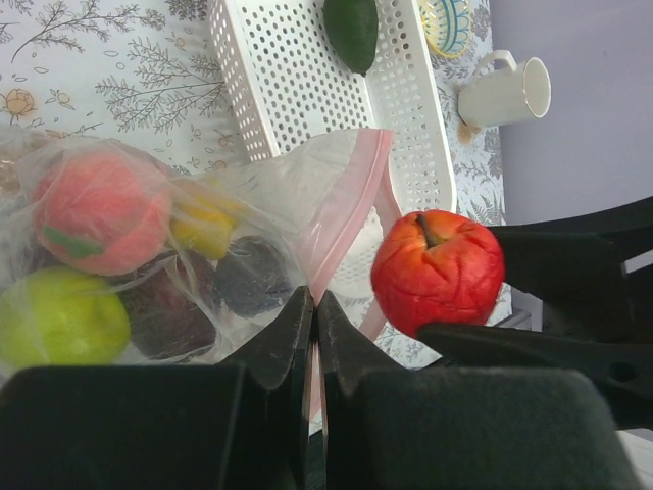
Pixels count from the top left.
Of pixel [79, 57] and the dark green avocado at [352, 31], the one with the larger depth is the dark green avocado at [352, 31].
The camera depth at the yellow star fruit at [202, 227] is 0.256 metres.
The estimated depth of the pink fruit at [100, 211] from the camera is 0.218 metres.
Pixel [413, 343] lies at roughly 0.588 metres from the camera.
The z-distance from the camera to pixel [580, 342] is 0.163 metres.
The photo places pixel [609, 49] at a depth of 0.610 metres.
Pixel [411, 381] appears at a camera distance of 0.033 metres.
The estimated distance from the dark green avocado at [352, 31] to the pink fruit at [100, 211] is 0.345 metres.
